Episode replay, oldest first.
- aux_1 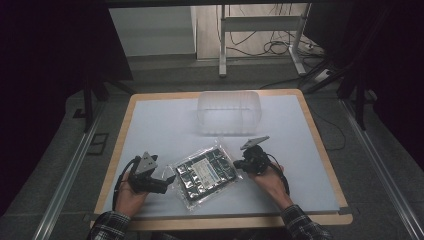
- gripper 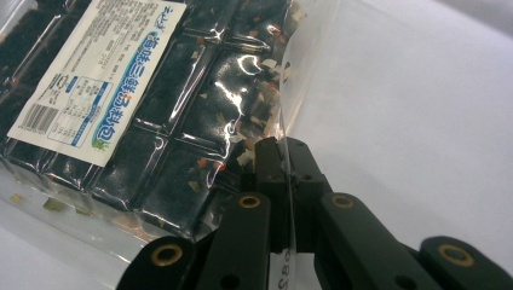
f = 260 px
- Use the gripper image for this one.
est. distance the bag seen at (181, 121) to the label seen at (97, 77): 0.056 metres
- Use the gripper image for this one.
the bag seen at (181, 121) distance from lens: 0.114 metres
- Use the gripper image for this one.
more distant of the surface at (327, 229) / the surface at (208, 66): the surface at (208, 66)
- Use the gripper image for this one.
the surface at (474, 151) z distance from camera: 0.110 metres
